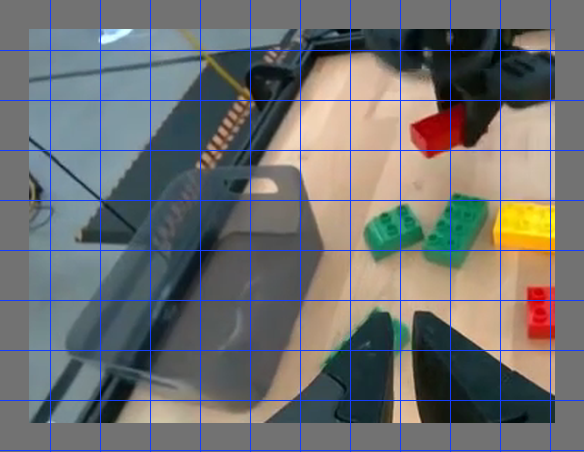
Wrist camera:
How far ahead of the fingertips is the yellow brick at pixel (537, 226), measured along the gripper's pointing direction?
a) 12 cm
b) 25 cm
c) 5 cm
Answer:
b) 25 cm
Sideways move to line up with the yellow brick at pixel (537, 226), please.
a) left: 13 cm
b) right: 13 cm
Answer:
b) right: 13 cm
